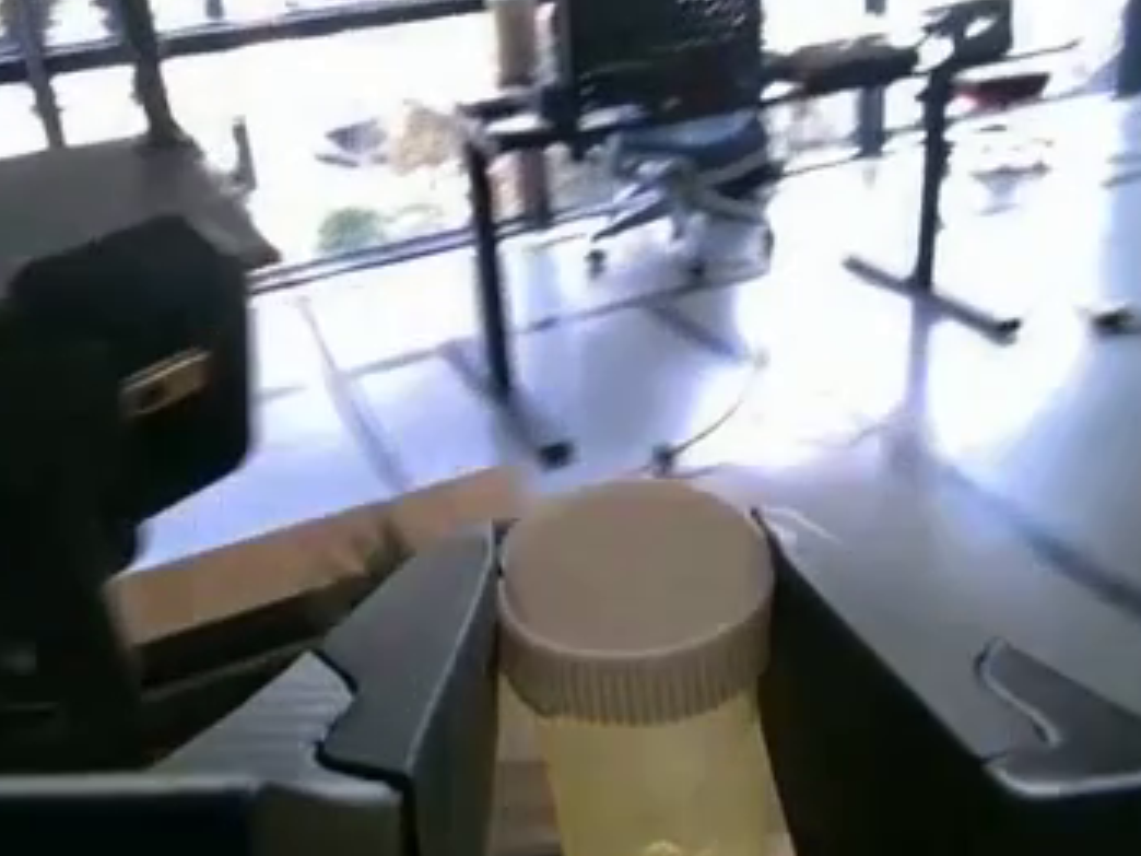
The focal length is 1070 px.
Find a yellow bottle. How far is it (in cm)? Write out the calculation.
Position in the image: (634, 559)
Edge pixels: (539, 723), (759, 723)
Apparent size = 759 - 539 = 220 px
Real size ≈ 1.9 cm
Depth = focal length * real size / apparent size = 1070 * 1.9 / 220 = 9.2 cm
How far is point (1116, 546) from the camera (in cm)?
200.0
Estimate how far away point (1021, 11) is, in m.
2.453
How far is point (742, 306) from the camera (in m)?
3.153
